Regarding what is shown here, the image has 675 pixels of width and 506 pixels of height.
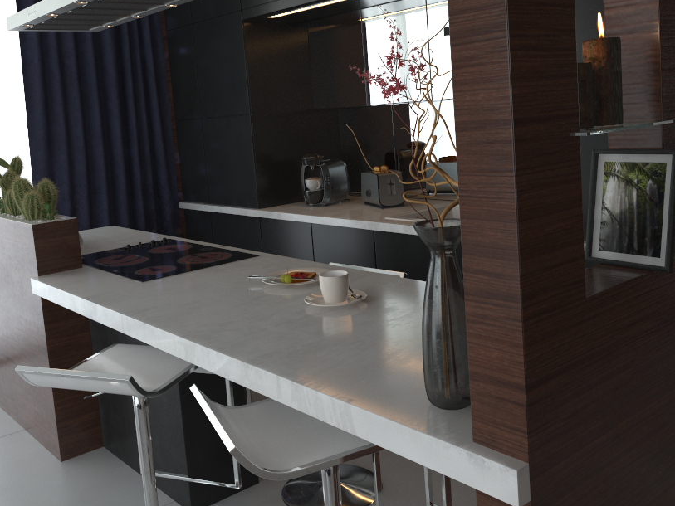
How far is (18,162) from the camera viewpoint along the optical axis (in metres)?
3.28

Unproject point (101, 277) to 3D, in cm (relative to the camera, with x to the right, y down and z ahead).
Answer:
(-88, 9, 275)

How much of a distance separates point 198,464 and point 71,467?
0.71 m

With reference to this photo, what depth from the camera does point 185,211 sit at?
504cm

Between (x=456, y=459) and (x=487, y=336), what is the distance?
0.22 meters

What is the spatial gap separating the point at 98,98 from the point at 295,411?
348 cm

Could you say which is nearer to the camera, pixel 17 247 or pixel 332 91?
pixel 17 247

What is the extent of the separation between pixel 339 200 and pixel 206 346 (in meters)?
2.57

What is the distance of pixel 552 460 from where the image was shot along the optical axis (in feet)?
3.92

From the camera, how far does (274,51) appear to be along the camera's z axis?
430cm

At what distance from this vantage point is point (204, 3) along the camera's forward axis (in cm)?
440

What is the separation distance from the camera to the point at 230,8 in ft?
13.8

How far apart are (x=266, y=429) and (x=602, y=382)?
731 millimetres

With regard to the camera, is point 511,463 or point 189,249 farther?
point 189,249

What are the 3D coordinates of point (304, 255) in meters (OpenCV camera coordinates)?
(-0.18, 0.01, 4.08)

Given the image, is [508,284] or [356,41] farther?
[356,41]

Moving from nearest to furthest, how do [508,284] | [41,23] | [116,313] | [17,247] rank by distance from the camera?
[508,284] < [116,313] < [17,247] < [41,23]

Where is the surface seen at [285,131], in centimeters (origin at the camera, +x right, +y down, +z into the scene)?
(-32, -74, 441)

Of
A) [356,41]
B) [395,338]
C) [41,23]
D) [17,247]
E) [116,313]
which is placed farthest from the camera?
[356,41]

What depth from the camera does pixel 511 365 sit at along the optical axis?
1.14 metres

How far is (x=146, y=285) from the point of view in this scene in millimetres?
2552

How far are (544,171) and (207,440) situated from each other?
71.0 inches

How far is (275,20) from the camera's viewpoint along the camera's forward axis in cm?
427
